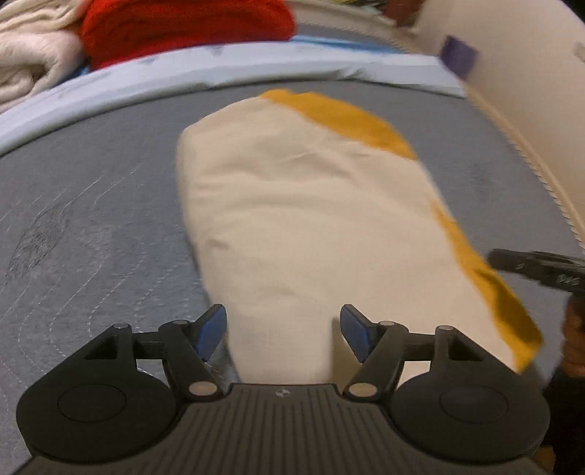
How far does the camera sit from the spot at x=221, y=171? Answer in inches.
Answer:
Close to 9.1 inches.
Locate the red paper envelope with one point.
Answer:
I'd need a view that shows the red paper envelope, and this one doesn't.
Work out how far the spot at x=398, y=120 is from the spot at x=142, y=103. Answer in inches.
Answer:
About 22.4 inches.
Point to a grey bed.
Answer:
x=91, y=219
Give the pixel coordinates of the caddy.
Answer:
I can't spot any caddy.
